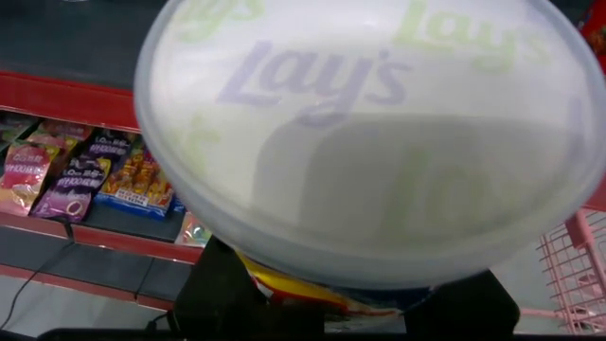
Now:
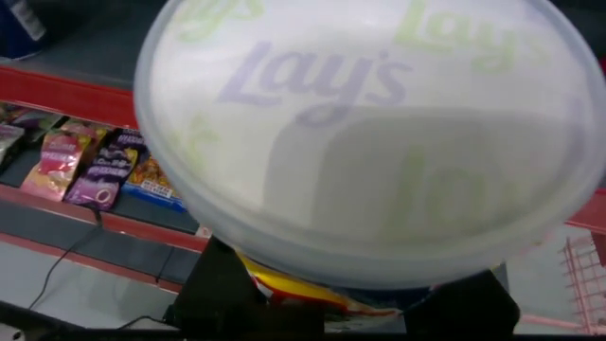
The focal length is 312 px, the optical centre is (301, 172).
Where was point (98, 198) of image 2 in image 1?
[69, 210]
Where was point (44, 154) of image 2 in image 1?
[8, 167]
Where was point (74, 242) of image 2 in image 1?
[44, 262]
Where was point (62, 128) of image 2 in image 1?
[29, 139]
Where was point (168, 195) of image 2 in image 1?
[144, 204]
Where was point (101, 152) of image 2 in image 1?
[72, 162]
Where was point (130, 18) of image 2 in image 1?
[97, 15]
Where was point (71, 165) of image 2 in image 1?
[38, 177]
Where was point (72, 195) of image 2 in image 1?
[40, 209]
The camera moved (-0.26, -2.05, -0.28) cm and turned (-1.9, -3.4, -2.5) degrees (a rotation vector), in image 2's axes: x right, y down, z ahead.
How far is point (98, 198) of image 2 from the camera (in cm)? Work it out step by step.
Same point in image 1: (69, 210)
Lens distortion: small
Without the rotation = (69, 210) rotated by (1.9, 3.4, 2.5) degrees = (96, 189)
Parallax in y = 189 − 198 = -9 px, too small to triangulate
Depth by eye ≈ 68.9 cm
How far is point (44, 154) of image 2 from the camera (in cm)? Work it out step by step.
Same point in image 1: (8, 167)
Lens distortion: small
Without the rotation = (8, 167) rotated by (1.9, 3.4, 2.5) degrees = (41, 145)
Parallax in y = 145 − 154 = -9 px, too small to triangulate
Depth by eye ≈ 74.0 cm
